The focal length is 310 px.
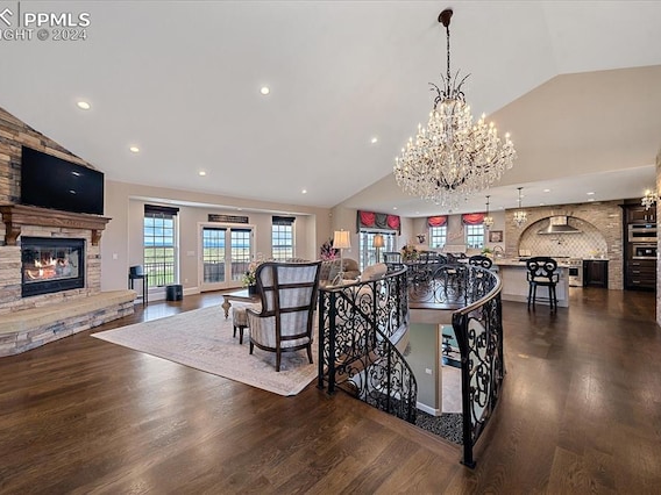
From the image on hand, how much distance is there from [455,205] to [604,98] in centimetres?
478

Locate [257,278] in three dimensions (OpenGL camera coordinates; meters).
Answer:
(-0.79, -0.33, -3.25)

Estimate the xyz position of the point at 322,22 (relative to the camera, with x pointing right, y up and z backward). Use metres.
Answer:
(-0.10, 2.75, -3.74)

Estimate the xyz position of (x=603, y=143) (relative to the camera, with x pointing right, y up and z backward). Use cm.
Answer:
(499, 191, -588)

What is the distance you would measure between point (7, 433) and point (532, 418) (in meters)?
3.96

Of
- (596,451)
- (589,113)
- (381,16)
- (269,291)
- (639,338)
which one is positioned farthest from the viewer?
(589,113)

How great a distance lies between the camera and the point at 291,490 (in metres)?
1.70

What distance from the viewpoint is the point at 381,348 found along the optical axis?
13.1 feet

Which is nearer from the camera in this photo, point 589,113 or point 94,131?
point 94,131

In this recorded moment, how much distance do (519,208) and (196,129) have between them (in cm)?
1080

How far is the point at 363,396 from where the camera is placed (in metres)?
3.53

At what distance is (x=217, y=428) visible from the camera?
2273mm

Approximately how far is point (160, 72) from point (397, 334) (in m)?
4.72

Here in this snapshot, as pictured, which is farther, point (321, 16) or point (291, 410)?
point (321, 16)

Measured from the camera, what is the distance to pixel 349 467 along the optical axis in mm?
1893

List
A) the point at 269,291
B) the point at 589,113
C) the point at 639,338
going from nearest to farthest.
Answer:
the point at 269,291 < the point at 639,338 < the point at 589,113

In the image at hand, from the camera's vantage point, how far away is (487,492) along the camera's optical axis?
1.73 m

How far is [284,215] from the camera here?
10.6 m

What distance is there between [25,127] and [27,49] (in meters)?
1.54

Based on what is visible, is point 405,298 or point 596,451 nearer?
point 596,451

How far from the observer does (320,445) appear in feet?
6.89

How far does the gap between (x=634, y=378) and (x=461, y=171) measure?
3.04 m

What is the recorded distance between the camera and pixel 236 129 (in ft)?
17.8
